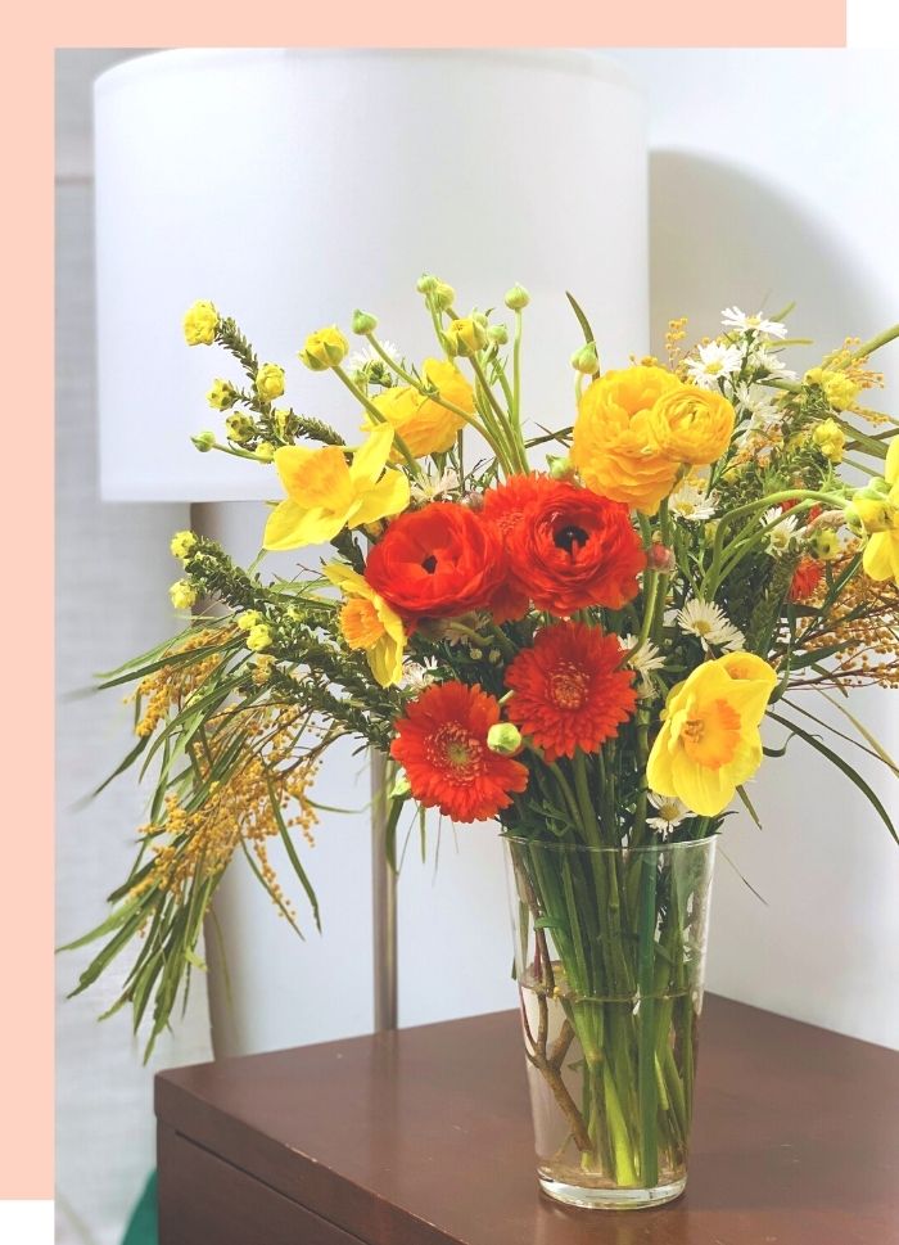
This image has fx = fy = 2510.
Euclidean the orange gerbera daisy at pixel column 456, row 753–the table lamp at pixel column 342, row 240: 0.51 m.
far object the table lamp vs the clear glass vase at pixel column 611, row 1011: The table lamp.
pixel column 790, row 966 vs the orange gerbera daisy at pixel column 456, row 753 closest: The orange gerbera daisy at pixel column 456, row 753.
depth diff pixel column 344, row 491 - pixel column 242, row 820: -0.54 m.
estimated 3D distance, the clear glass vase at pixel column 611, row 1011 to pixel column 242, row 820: 0.51 m.
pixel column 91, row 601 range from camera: 2.58 m.
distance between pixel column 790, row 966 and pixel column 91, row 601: 0.92 m.
